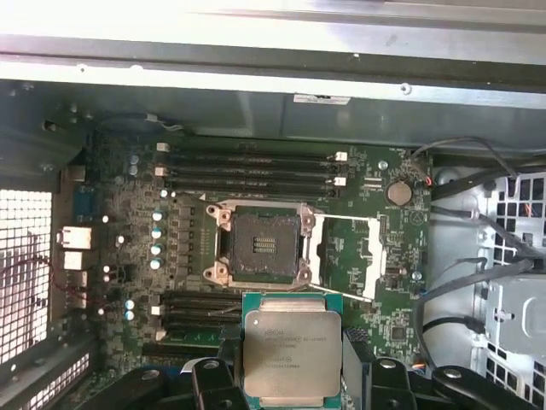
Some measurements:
Prompt: farther from camera: the spot at pixel (429, 393) than the spot at pixel (394, 237)?
Response: nope

Prompt: Quick one: depth of the spot at pixel (136, 124) (centimeters)?
Response: approx. 26.4cm

Prompt: Give an estimate of the distance between the spot at pixel (394, 237) and the spot at pixel (136, 124). (in centimeters)
Response: approx. 23.6cm

Prompt: Range to the spot at pixel (19, 175) (centimeters)?
Response: approx. 21.8cm

